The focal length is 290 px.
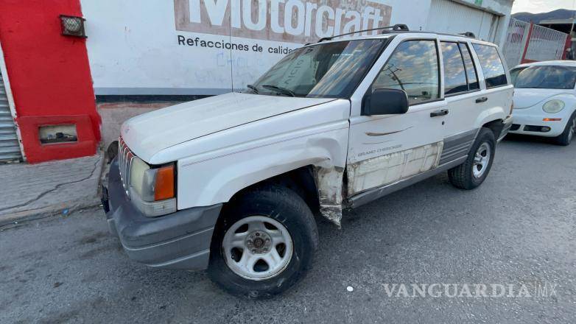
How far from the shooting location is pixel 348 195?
8.11ft

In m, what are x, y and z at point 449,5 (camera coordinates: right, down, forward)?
(5.52, -5.35, 10.06)

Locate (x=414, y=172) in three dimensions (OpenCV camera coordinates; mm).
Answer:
(1283, 108, 2992)

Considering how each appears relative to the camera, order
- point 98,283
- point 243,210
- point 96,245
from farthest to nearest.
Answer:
point 96,245 → point 98,283 → point 243,210

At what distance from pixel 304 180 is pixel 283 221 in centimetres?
41

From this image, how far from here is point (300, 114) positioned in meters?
2.01

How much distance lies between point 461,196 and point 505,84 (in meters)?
1.70

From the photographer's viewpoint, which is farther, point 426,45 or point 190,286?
point 426,45

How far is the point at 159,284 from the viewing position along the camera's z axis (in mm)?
2297

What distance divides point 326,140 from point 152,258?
137 centimetres

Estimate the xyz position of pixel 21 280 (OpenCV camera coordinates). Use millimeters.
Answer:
(-2124, 943, 2350)

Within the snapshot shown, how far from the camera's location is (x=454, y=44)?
3.29 meters

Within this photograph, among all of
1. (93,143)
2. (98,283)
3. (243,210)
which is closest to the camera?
(243,210)

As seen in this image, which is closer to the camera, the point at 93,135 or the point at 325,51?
the point at 325,51

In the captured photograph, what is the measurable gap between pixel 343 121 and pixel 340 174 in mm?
415

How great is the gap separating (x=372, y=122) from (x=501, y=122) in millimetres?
2901

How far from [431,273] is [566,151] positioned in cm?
608

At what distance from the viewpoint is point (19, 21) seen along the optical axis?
4.16 meters

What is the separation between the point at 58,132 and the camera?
475 cm

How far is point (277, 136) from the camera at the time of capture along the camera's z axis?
1922 mm

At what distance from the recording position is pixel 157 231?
1690 mm

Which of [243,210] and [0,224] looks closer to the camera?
[243,210]

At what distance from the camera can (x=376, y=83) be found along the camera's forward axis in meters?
2.43
